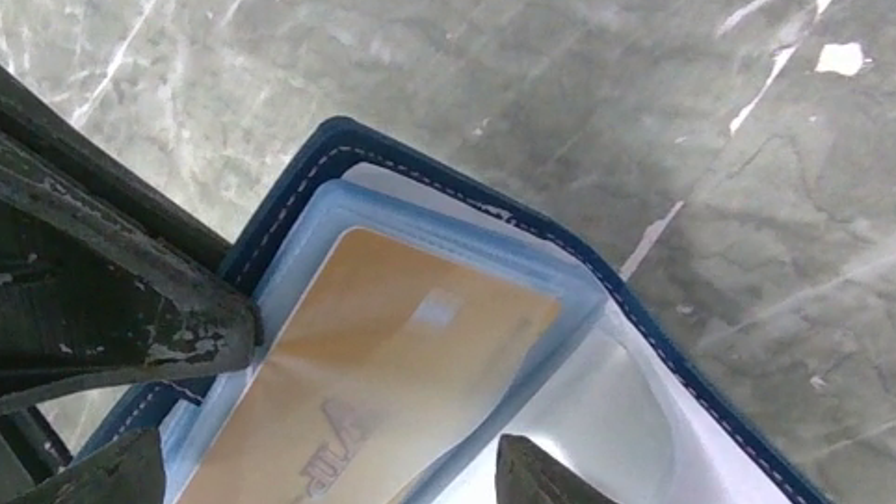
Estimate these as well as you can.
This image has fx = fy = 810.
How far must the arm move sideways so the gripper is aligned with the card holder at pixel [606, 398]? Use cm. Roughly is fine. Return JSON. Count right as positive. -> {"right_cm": 6}
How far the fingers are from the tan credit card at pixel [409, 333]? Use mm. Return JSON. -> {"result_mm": 27}
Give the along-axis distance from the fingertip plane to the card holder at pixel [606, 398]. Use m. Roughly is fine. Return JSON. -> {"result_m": 0.02}
